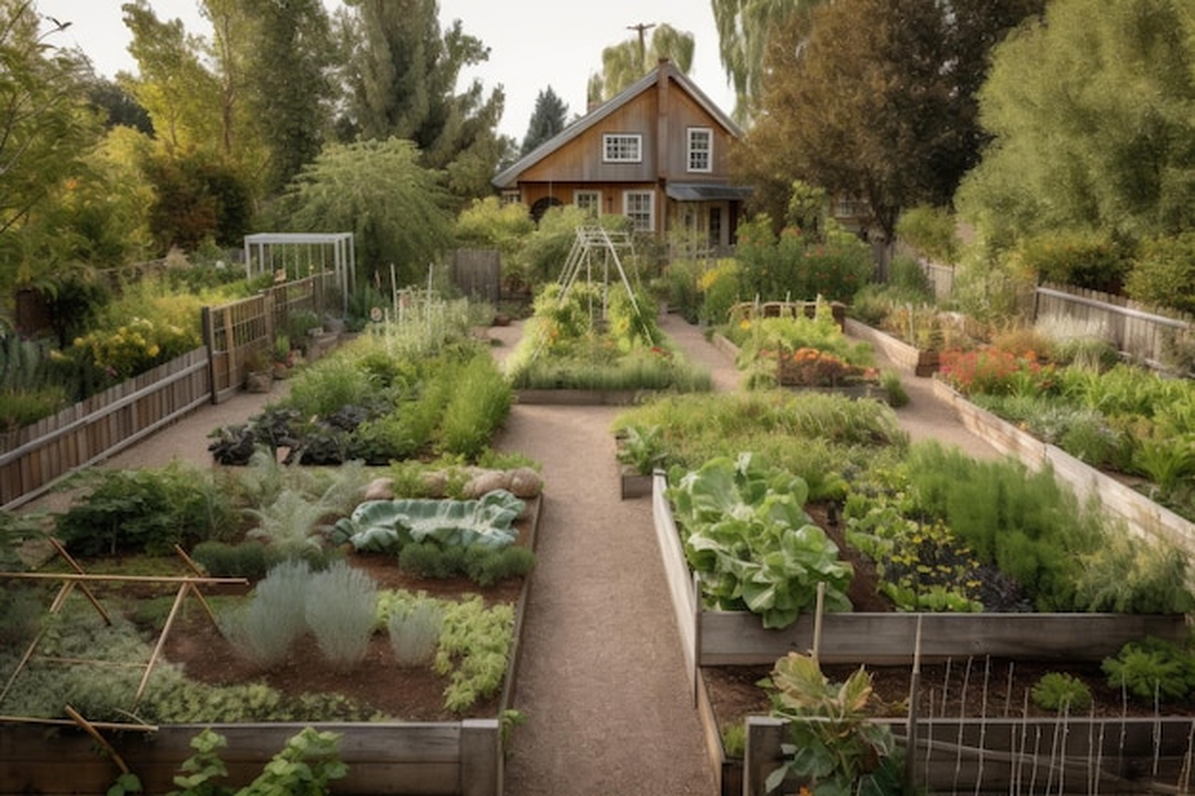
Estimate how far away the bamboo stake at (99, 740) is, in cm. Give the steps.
Edge pixels: (66, 704), (129, 772)
Actual size ≈ 40.1 cm
Apparent size = √((129 − 66)² + (772 − 704)²) = 93 px
Focal length ≈ 1050 px
Depth = focal length × actual size / apparent size = 1050 × 40.1 / 93 = 452.7 cm
